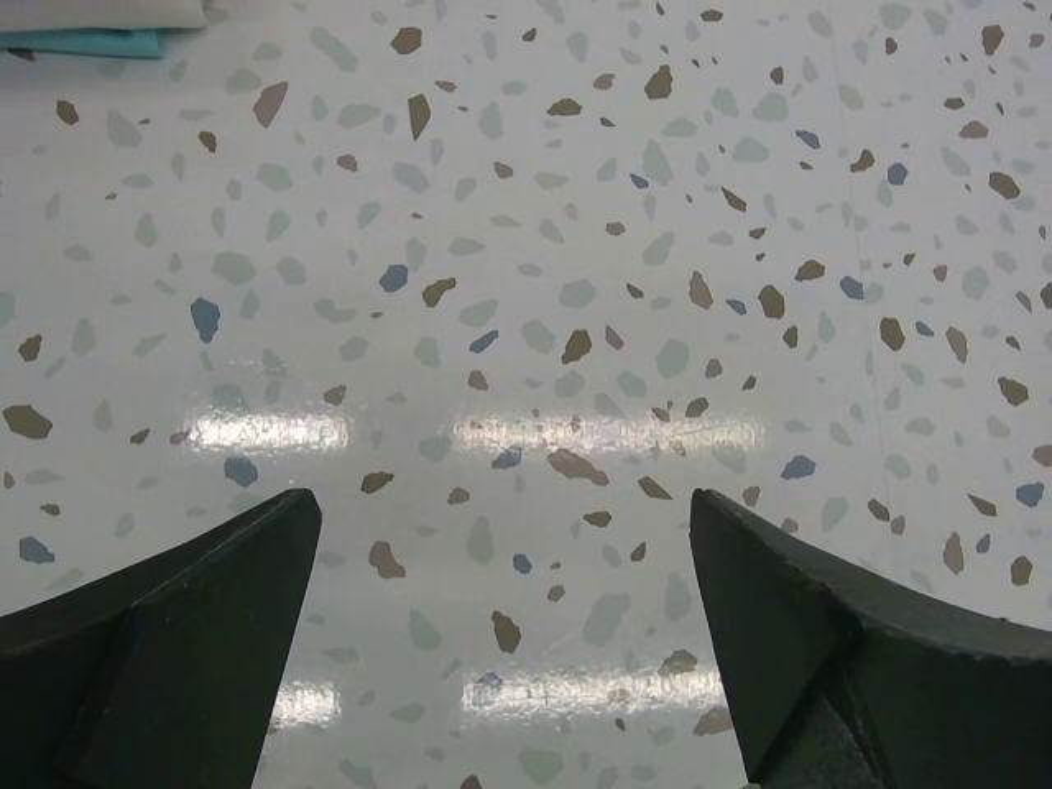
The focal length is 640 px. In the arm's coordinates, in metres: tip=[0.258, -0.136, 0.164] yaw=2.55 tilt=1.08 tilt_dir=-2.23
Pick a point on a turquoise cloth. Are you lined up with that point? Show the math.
Turquoise cloth: pixel (74, 41)
Going straight down, the gripper lands at: (472, 527)
Error right in the image ~ -0.196 m
Error up in the image ~ 0.226 m
Image right, in the arm's axes = (cos(yaw), sin(yaw)) = (cos(2.55), sin(2.55)) = (-0.830, 0.558)
Image up, in the arm's axes = (-sin(yaw), cos(yaw)) = (-0.558, -0.830)
Move = error right * image right + error up * image up = -0.196 * (-0.830, 0.558) + 0.226 * (-0.558, -0.830) = (0.037, -0.297) m
Goal = tip + move = (0.258, -0.136) + (0.037, -0.297) = (0.295, -0.433) m
Length of the move = sqrt(0.037**2 + (-0.297)**2) = 0.299 m
Lined up (within 0.02 m)? 0.299 >= 0.02, so no
